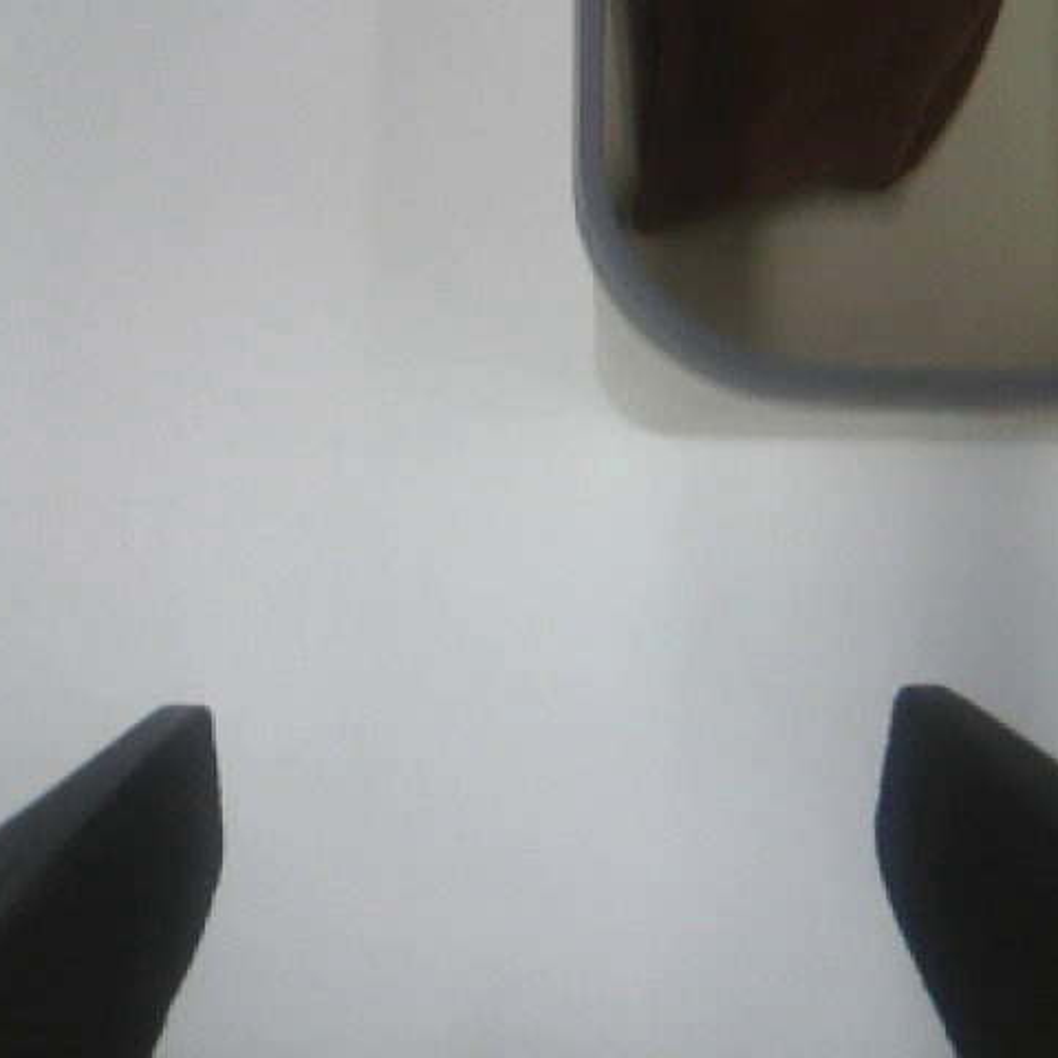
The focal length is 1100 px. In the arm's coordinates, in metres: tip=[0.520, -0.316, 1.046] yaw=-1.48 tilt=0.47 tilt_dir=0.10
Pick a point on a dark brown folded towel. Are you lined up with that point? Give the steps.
Dark brown folded towel: at (807, 100)
Where the gripper would land: (523, 659)
Gap right in the picture ~ 0.107 m
Gap up in the picture ~ 0.212 m
Picture right, in the arm's axes = (cos(yaw), sin(yaw)) = (cos(-1.48), sin(-1.48)) = (0.091, -0.996)
Picture up, in the arm's axes = (-sin(yaw), cos(yaw)) = (0.996, 0.091)
Move = gap right * picture right + gap up * picture up = 0.107 * (0.091, -0.996) + 0.212 * (0.996, 0.091) = (0.221, -0.087) m
Goal = tip + move = (0.520, -0.316) + (0.221, -0.087) = (0.741, -0.403) m
Distance to move = sqrt(0.221**2 + (-0.087)**2) = 0.238 m
Lined up (within 0.02 m)? 0.238 >= 0.02, so no
